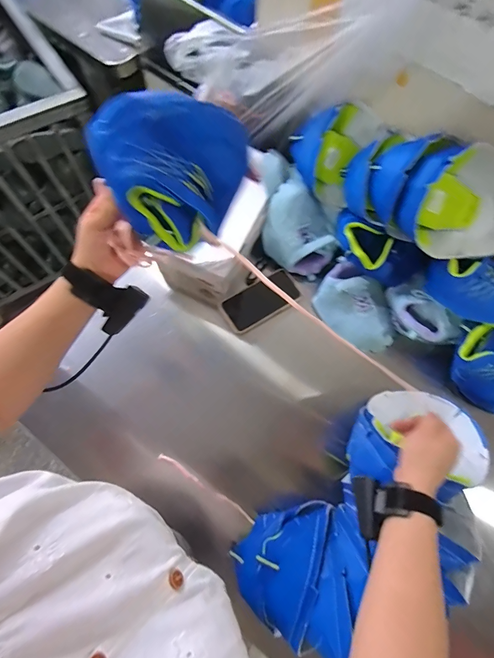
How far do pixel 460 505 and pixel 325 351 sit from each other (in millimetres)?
313

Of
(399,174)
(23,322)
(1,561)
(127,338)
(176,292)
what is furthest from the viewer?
(176,292)

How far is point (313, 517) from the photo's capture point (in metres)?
0.492

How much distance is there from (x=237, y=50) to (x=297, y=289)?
459 millimetres

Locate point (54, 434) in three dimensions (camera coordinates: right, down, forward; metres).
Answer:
(-0.354, 0.194, 0.610)

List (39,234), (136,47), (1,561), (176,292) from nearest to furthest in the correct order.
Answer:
1. (1,561)
2. (176,292)
3. (136,47)
4. (39,234)

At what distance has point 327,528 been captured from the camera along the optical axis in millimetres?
480

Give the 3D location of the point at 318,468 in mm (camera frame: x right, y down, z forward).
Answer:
(130, 253, 613)

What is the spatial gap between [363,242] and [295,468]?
1.426ft

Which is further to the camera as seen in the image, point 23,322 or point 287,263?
point 287,263

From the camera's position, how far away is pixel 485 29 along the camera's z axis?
45.8 centimetres

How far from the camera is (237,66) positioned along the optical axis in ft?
2.174

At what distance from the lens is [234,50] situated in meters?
0.639

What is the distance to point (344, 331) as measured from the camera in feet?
2.175

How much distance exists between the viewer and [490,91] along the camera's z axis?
498mm

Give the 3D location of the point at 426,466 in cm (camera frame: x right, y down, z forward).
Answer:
(21.1, 16.3, 40.3)

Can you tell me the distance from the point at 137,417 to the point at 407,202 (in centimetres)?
60.9

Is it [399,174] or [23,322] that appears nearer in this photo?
[23,322]

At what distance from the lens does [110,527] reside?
24.6 cm

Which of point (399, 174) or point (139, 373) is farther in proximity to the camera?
point (139, 373)

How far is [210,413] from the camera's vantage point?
67.2cm

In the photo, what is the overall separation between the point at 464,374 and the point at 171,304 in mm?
557

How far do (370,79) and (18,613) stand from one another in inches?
30.50
